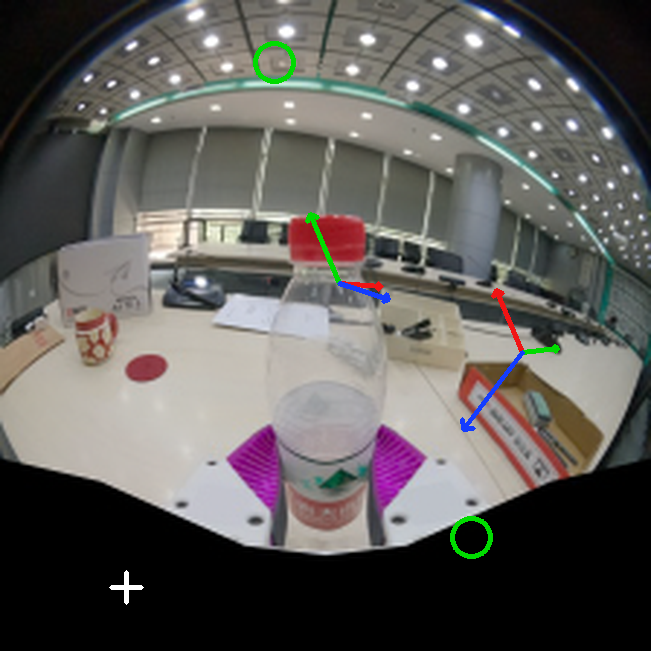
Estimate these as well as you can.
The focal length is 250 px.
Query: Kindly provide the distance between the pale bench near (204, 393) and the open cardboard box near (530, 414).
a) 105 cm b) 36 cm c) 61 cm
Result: c) 61 cm
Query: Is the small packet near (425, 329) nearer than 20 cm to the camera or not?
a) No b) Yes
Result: a) No
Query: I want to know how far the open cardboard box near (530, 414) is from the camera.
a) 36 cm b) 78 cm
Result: a) 36 cm
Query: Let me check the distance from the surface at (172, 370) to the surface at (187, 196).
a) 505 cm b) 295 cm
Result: a) 505 cm
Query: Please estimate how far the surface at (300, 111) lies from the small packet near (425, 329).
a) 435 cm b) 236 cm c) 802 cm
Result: a) 435 cm
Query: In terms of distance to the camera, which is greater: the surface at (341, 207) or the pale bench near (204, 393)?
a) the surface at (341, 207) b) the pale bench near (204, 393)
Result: a) the surface at (341, 207)
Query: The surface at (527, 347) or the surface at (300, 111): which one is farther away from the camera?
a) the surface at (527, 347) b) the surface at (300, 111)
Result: b) the surface at (300, 111)
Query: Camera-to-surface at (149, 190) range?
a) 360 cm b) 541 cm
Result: a) 360 cm
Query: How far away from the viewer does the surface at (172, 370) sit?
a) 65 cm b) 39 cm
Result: b) 39 cm
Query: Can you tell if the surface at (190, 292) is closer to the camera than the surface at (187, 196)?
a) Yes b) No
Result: a) Yes
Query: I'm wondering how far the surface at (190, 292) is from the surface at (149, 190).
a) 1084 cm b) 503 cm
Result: b) 503 cm
